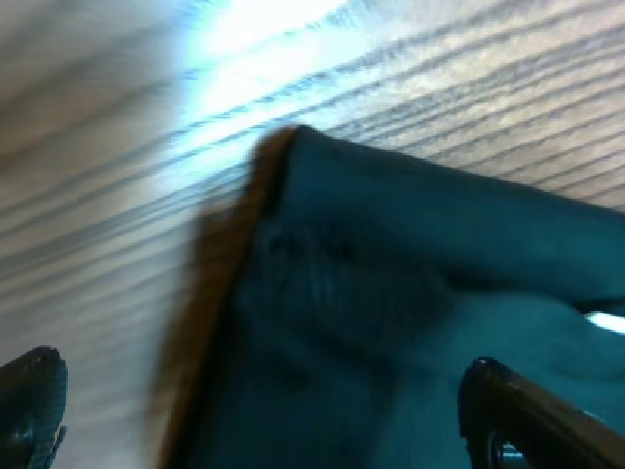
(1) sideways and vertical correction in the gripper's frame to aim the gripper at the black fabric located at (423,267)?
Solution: 0.056 meters right, 0.022 meters down.
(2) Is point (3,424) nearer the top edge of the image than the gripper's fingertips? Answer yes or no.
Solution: No.
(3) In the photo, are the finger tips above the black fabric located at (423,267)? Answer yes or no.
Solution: No.
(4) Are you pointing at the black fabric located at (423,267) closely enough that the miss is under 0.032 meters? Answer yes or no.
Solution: No.
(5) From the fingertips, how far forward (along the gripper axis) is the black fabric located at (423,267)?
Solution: About 0.071 meters.
